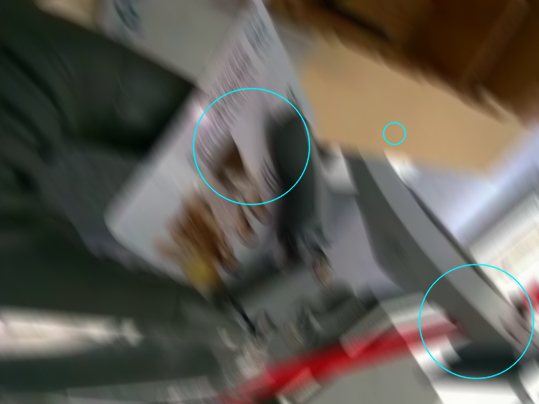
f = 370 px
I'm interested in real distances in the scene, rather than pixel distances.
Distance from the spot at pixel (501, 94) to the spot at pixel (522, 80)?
12 mm.
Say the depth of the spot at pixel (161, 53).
208 mm.
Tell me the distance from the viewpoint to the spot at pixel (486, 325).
1045 mm.
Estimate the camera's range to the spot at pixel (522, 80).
191 mm.
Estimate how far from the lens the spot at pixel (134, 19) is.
191 mm.
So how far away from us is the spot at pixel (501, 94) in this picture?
199 mm.
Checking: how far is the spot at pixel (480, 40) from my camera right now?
179 mm.
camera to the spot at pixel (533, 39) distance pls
184 mm.
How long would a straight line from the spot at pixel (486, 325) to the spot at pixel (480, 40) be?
1121 mm.
